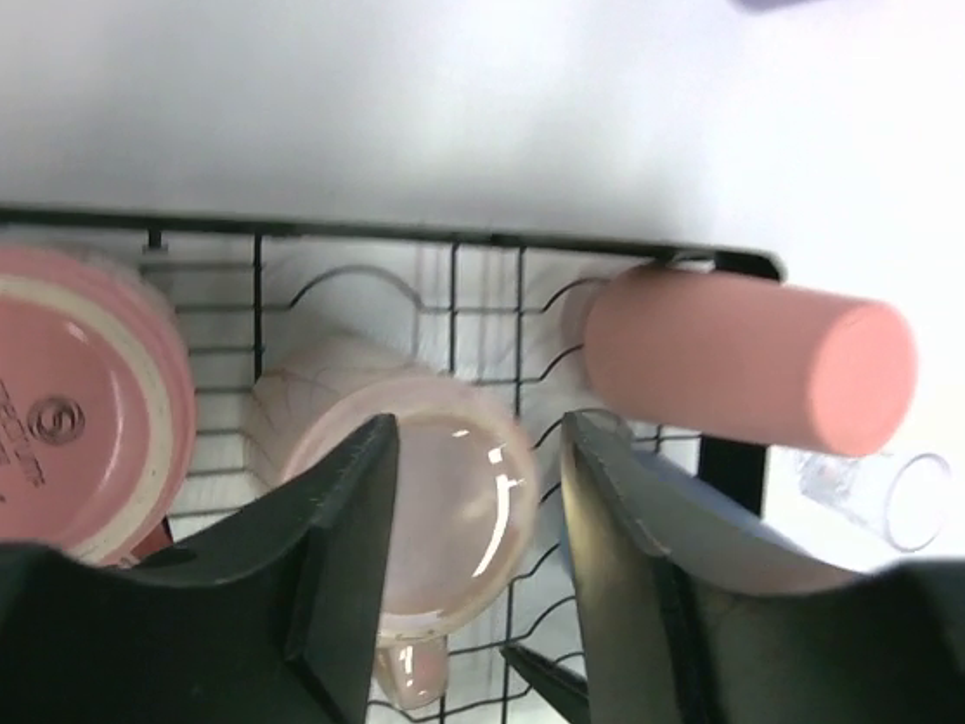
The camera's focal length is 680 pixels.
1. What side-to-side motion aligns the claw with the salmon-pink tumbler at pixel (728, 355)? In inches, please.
4.0 to the right
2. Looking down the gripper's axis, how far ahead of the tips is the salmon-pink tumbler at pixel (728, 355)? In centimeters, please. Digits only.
9.2
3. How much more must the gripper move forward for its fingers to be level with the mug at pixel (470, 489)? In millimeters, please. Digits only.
18
